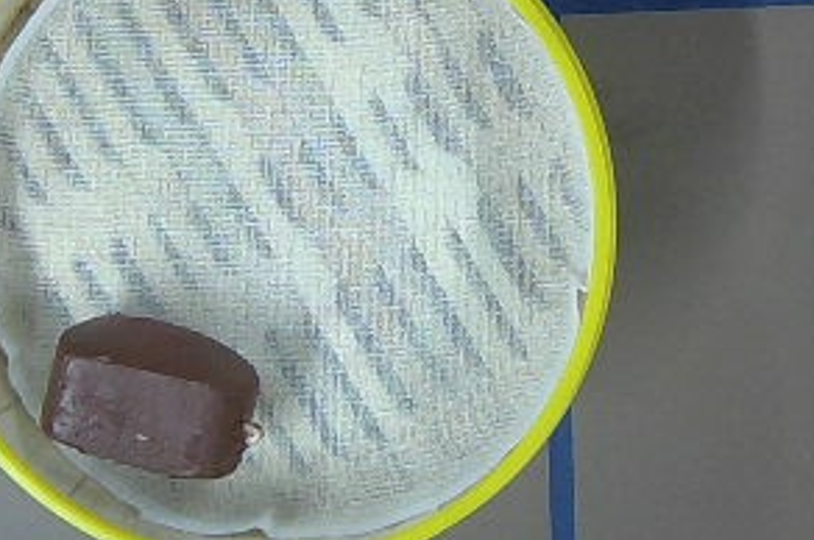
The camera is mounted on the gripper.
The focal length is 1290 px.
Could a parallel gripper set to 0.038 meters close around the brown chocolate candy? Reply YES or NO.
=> NO.
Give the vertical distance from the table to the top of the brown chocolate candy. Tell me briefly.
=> It reaches 0.099 meters.
